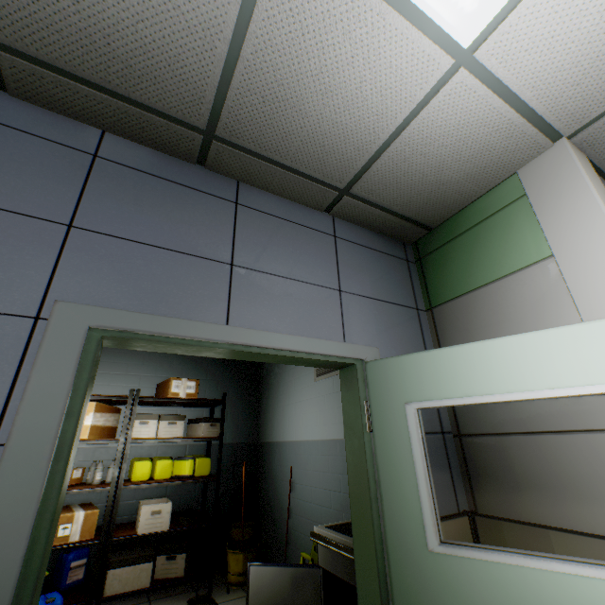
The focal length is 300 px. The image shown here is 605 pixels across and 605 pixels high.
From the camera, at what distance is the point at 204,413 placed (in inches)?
194

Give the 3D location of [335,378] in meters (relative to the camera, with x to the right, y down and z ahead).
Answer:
(0.38, 0.89, 3.55)

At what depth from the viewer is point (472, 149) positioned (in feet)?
6.47

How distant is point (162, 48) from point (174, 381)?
12.3 ft

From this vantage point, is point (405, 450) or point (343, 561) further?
point (343, 561)

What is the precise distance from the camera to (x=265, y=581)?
234 cm

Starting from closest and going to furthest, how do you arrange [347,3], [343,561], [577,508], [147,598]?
1. [347,3]
2. [577,508]
3. [343,561]
4. [147,598]

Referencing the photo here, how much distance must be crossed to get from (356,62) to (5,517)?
2345mm

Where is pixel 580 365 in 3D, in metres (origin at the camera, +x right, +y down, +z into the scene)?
(1.24, 0.28, 1.35)

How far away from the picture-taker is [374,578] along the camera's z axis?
5.24 ft

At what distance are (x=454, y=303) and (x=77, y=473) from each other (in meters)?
4.43

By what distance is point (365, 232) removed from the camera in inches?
104

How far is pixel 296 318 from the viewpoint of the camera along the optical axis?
1.95 meters

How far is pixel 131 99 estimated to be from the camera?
1637mm

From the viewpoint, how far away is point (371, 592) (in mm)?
1597

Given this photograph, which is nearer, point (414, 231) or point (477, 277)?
point (477, 277)

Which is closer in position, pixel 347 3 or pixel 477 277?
pixel 347 3

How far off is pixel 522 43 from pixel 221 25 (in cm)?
141

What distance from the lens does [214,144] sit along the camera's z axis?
74.0 inches

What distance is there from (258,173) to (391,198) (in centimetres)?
104

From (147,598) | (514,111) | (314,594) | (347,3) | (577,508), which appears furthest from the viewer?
(147,598)

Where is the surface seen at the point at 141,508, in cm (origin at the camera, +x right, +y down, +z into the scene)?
(-187, 239, 351)

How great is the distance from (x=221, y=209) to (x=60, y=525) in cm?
374
